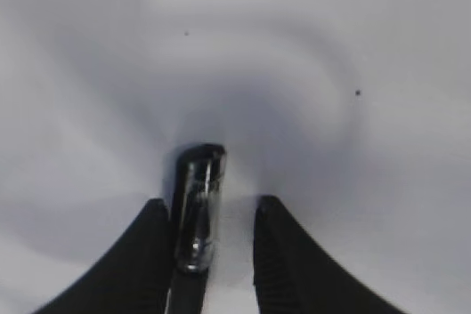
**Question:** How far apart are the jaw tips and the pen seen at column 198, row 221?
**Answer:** My estimate: 11 millimetres.

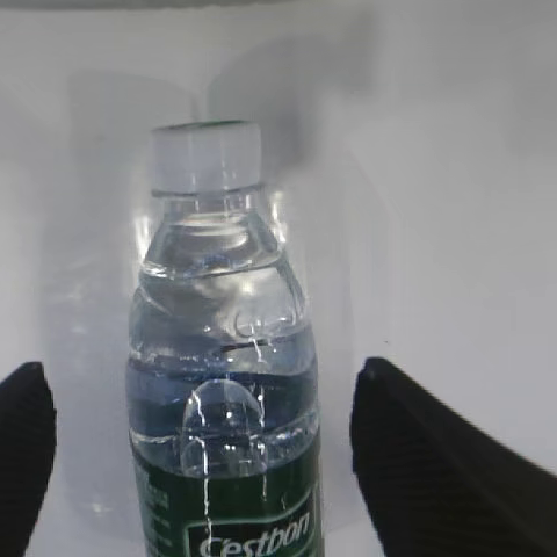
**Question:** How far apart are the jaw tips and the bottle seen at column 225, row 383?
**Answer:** My estimate: 36 millimetres.

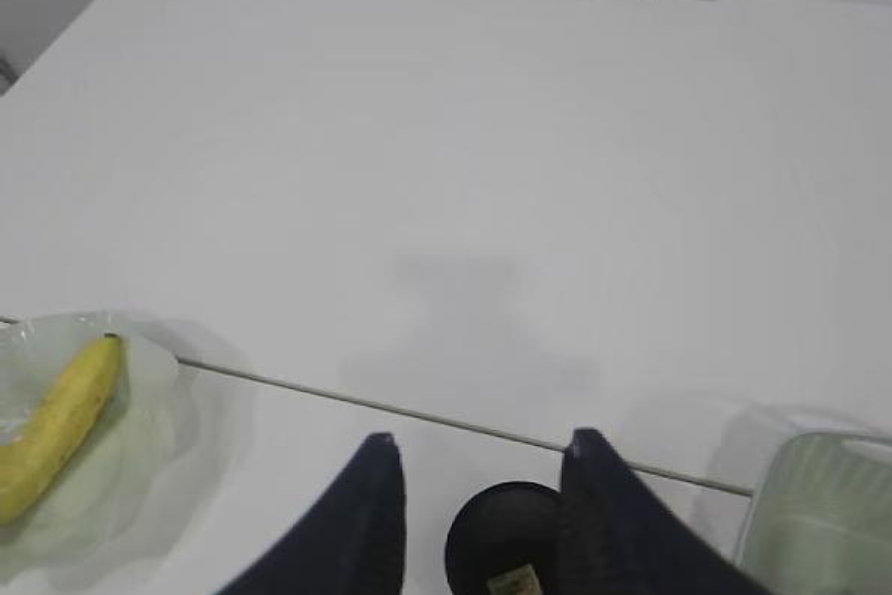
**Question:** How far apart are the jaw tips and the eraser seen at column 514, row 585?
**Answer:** My estimate: 390 millimetres.

